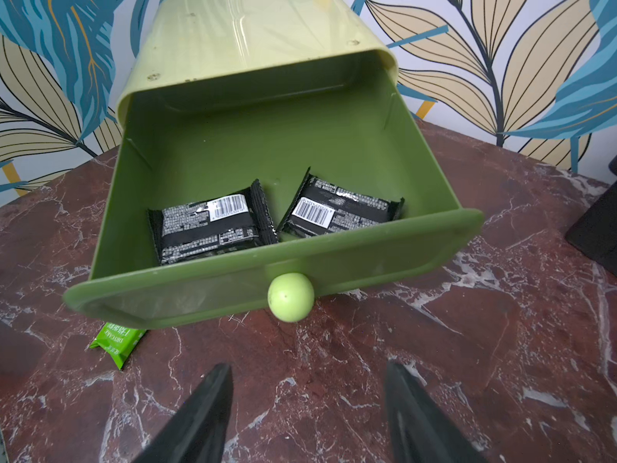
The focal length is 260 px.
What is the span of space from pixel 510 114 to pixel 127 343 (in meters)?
0.628

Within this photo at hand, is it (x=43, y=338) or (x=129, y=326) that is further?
(x=43, y=338)

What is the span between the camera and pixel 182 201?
20.2cm

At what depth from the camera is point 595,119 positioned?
0.372 m

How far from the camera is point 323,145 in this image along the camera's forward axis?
0.224 metres

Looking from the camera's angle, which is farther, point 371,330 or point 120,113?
point 371,330

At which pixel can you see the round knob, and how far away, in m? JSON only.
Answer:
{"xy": [290, 296], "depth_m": 0.124}

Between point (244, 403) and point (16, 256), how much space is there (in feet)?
1.352

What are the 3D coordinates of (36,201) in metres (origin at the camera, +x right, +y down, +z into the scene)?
(-0.480, -0.050, 0.454)

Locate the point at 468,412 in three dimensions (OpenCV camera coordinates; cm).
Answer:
(14.4, 15.2, 23.7)

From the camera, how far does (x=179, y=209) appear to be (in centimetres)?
18.3

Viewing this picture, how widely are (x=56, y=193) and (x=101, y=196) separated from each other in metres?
0.097

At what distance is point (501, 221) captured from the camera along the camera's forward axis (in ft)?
1.185

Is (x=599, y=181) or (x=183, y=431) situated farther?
(x=599, y=181)

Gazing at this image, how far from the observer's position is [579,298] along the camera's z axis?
11.50 inches

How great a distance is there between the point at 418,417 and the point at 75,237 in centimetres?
50.8

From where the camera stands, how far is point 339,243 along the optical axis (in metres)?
0.117

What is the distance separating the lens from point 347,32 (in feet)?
0.625
